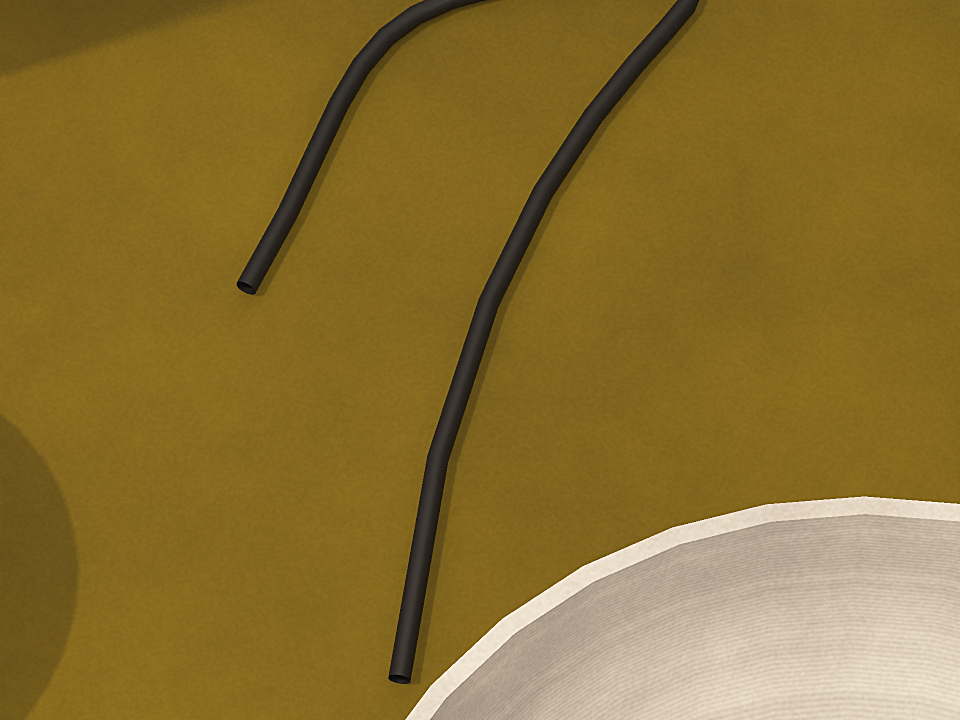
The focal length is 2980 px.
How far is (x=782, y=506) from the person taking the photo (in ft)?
1.512

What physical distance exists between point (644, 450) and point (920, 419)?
49 mm

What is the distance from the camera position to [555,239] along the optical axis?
0.544 meters

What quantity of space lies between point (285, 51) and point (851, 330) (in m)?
0.119

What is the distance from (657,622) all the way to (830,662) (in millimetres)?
31

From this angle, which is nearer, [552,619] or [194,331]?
[552,619]

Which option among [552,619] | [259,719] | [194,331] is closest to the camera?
[552,619]

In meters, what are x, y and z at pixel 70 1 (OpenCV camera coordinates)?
(-0.078, -0.068, 0.567)

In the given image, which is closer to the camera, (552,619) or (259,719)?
(552,619)

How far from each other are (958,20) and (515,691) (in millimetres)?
181

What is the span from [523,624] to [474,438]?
7.8 centimetres

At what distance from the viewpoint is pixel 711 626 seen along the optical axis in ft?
1.546

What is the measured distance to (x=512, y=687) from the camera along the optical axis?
0.457 m

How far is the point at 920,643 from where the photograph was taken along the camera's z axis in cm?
47.6

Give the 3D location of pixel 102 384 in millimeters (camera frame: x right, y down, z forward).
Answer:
(-67, 4, 528)

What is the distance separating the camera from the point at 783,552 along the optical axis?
1.526ft

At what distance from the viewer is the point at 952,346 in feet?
1.754

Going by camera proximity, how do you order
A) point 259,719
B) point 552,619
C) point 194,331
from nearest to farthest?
1. point 552,619
2. point 259,719
3. point 194,331

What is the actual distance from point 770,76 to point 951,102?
0.034m

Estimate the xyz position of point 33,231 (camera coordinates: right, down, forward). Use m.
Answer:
(-0.081, -0.023, 0.543)

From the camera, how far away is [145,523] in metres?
0.515

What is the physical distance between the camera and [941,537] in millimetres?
463
